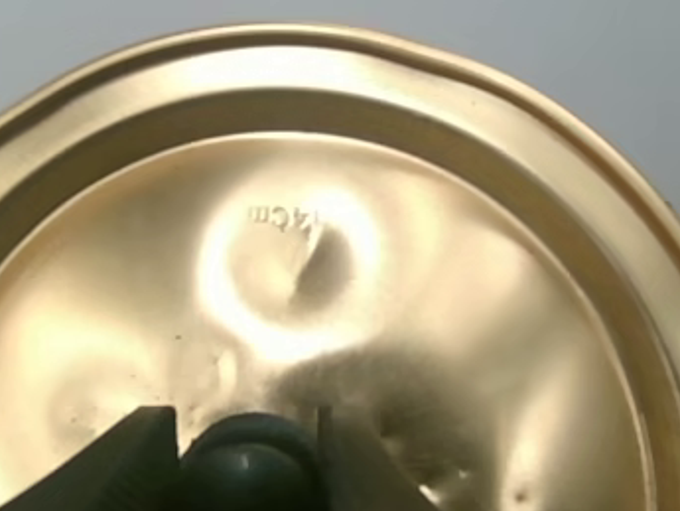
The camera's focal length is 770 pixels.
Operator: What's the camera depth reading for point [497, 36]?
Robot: ~0.325 meters.
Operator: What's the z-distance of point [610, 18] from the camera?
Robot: ~0.343 meters.
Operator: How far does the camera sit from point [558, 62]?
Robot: ~0.341 meters.
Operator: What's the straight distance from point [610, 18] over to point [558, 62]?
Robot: ~0.031 meters.
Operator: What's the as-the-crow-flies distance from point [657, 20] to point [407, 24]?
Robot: ~0.128 meters.
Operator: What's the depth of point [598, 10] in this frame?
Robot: ~0.340 meters.
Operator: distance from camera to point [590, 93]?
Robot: ~0.354 meters.
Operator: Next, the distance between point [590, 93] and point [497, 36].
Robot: ~0.059 meters.
